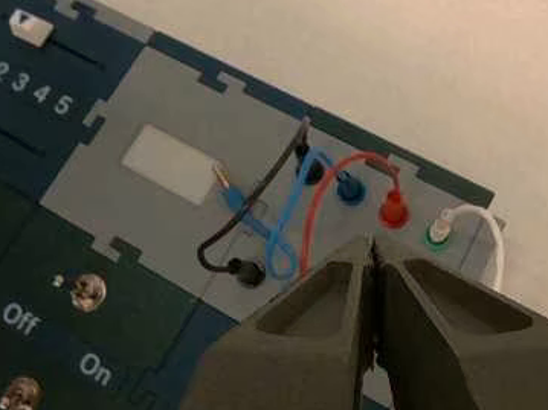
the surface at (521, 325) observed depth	0.090 m
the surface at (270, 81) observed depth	0.427 m
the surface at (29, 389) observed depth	0.317 m
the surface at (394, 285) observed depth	0.112 m
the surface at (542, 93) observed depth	0.391 m
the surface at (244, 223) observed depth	0.316 m
